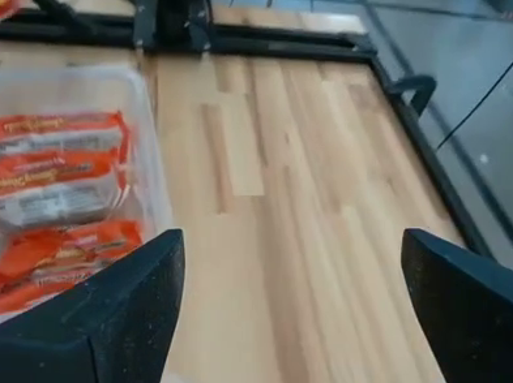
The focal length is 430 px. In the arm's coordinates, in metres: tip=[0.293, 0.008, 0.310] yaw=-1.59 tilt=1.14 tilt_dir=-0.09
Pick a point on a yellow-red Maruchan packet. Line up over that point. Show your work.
Yellow-red Maruchan packet: pixel (43, 189)
Where the gripper would land: below the picture
Error right in the picture ~ -0.169 m
Error up in the picture ~ 0.187 m
Picture right, in the arm's axes = (cos(yaw), sin(yaw)) = (cos(-1.59), sin(-1.59)) = (-0.019, -1.000)
Picture up, in the arm's axes = (-sin(yaw), cos(yaw)) = (1.000, -0.019)
Move = error right * picture right + error up * picture up = -0.169 * (-0.019, -1.000) + 0.187 * (1.000, -0.019) = (0.190, 0.165) m
New position = tip + move = (0.293, 0.008) + (0.190, 0.165) = (0.483, 0.173) m
Length of the move = sqrt(0.190**2 + 0.165**2) = 0.252 m
Lined up before the move (within 0.02 m)? 0.252 >= 0.02, so no
